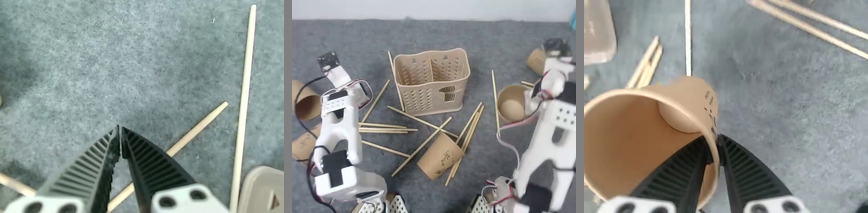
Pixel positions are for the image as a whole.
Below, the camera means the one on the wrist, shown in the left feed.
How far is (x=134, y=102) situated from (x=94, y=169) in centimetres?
7.8

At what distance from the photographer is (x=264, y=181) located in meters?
0.156

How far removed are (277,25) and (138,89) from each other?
14.5 cm

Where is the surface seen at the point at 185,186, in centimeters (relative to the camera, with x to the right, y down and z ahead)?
(1.7, 3.1, 7.9)

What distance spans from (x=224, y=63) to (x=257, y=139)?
7.2 cm

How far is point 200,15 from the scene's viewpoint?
17.5 centimetres

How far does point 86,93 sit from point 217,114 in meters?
0.107

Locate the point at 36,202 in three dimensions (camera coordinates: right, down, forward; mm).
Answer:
(-37, 33, 70)

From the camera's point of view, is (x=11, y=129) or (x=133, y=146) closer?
(x=133, y=146)

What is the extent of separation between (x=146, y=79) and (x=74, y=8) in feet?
0.265

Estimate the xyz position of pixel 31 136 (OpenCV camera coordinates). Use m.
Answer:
(-0.081, 0.022, 0.147)

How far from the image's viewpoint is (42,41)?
0.154 m

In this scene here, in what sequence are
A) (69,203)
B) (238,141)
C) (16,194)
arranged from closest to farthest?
(69,203) < (16,194) < (238,141)

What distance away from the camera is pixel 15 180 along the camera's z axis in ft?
0.470

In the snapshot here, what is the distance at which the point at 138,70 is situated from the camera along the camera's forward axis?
0.162 m

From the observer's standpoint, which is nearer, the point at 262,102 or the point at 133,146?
the point at 133,146

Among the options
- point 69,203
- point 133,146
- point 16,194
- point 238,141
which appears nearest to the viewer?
point 69,203

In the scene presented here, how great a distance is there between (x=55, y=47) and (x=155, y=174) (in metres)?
0.125

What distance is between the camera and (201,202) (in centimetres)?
7.1

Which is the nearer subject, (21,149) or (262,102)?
(21,149)

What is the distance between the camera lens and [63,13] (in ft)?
0.521

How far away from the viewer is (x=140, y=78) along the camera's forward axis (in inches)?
6.38

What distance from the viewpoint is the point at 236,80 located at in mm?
176
